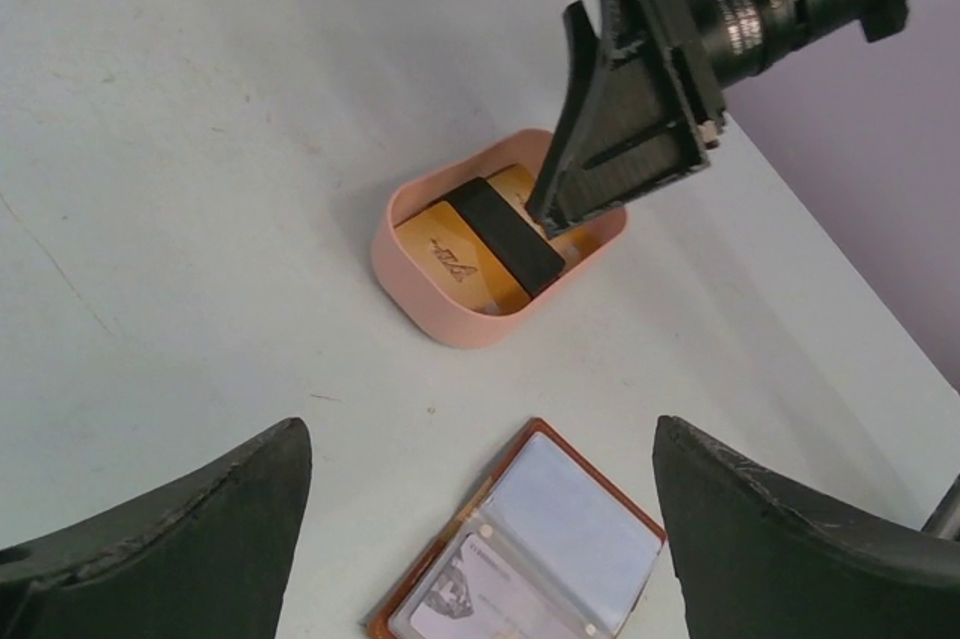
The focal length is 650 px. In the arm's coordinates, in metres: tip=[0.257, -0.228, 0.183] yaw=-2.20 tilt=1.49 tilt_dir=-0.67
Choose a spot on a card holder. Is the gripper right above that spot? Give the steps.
Card holder: pixel (504, 611)
Spot straight below the gripper: (313, 600)
Gap right in the image ≈ 0.087 m
Gap up in the image ≈ 0.001 m
Image right, in the arm's axes = (cos(yaw), sin(yaw)) = (cos(-2.20), sin(-2.20)) = (-0.589, -0.808)
Image up, in the arm's axes = (-sin(yaw), cos(yaw)) = (0.808, -0.589)
Move = gap right · image right + gap up · image up = 0.087 · (-0.589, -0.808) + 0.001 · (0.808, -0.589) = (-0.050, -0.071) m
New position = tip + move = (0.257, -0.228) + (-0.050, -0.071) = (0.207, -0.299) m
Distance to move = √((-0.050)² + (-0.071)²) = 0.087 m
Lined up (within 0.02 m)? 0.087 ≥ 0.02, so no
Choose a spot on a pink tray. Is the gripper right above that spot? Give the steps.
Pink tray: pixel (464, 329)
Spot straight below the gripper: (313, 600)
Gap right in the image ≈ 0.058 m
Gap up in the image ≈ 0.146 m
Image right, in the arm's axes = (cos(yaw), sin(yaw)) = (cos(-2.20), sin(-2.20)) = (-0.589, -0.808)
Image up, in the arm's axes = (-sin(yaw), cos(yaw)) = (0.808, -0.589)
Move = gap right · image right + gap up · image up = 0.058 · (-0.589, -0.808) + 0.146 · (0.808, -0.589) = (0.084, -0.133) m
New position = tip + move = (0.257, -0.228) + (0.084, -0.133) = (0.341, -0.361) m
Distance to move = √(0.084² + (-0.133)²) = 0.157 m
Lined up (within 0.02 m)? 0.157 ≥ 0.02, so no
